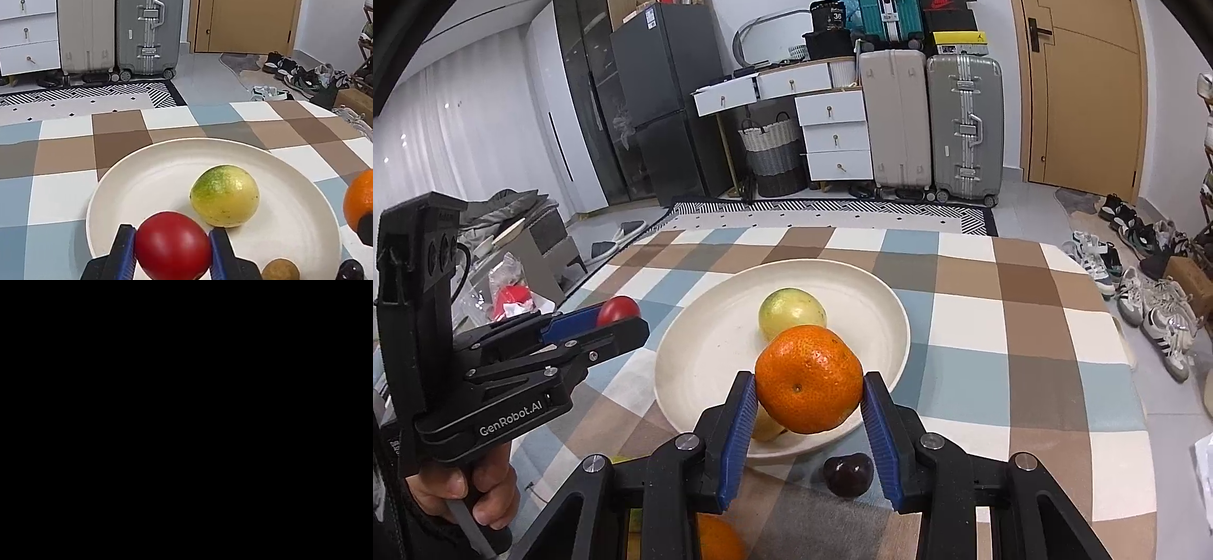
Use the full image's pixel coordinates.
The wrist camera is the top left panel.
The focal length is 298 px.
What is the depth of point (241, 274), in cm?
9.3
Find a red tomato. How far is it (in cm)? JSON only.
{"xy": [173, 256], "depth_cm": 10.6}
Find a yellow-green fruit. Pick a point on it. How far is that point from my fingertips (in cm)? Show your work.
Where the fingertips would meet: pixel (172, 235), depth ≈ 13.1 cm
Yellow-green fruit: pixel (225, 195), depth ≈ 20.9 cm
Forward = object depth - fingertip depth = 20.9 - 13.1 = 7.8 cm
Right of the fingertips ≈ 3.8 cm
Down from the fingertips ≈ -0.8 cm
Distance = sqrt(forward^2 + right^2 + down^2) = sqrt(7.8^2 + 3.8^2 + (-0.8)^2) = 8.7 cm
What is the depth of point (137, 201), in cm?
25.1
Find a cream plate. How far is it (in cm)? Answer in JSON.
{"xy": [296, 193], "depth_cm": 25.9}
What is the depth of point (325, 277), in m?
0.181
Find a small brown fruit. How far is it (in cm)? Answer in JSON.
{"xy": [281, 276], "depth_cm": 17.3}
